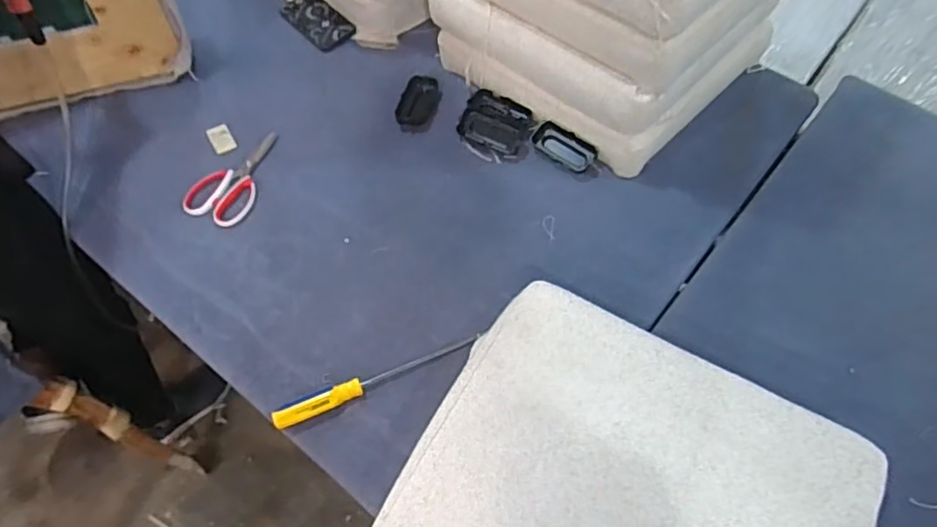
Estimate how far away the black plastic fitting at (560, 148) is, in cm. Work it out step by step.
Endpoints: (535, 131), (594, 167)
Real size ≈ 11.4 cm
Size in pixels = √((594 - 535)² + (167 - 131)²) = 69 px
Focal length ≈ 590 px
Depth = focal length × real size / size in pixels = 590 × 11.4 / 69 = 97.5 cm
